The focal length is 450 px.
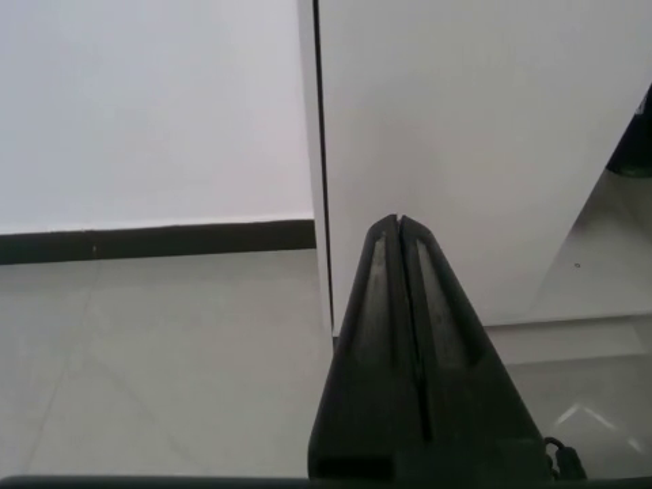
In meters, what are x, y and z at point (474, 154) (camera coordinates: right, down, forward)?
(0.107, -0.065, 0.310)

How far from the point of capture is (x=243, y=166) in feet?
1.994

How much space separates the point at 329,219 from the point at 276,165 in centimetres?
28.2

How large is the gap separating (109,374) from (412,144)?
52.3 centimetres

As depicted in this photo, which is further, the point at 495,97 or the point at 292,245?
the point at 292,245

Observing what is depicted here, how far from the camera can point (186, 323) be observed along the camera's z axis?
646 mm

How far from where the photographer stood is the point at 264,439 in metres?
0.549

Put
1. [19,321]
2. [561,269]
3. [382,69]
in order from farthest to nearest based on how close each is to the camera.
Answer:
1. [19,321]
2. [561,269]
3. [382,69]

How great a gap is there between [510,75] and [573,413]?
49.5cm

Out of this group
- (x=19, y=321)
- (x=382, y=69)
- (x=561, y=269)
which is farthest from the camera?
(x=19, y=321)

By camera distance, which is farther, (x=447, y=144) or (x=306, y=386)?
(x=306, y=386)

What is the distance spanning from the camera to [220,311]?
654 mm

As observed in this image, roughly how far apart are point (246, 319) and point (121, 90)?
0.334m

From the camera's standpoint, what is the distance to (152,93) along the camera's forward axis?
531mm

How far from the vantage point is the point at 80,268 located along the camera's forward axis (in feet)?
2.313

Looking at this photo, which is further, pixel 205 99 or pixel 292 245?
pixel 292 245

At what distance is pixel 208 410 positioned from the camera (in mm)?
572

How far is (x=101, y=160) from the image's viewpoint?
1.950ft

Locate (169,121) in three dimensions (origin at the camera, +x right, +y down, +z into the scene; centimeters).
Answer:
(-19.3, -15.1, 55.8)

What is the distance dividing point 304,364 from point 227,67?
1.270ft

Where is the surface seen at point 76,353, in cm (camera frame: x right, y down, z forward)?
(-34.1, 15.0, 62.4)

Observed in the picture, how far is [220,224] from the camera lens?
67.4 centimetres

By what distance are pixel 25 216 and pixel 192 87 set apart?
1.090ft
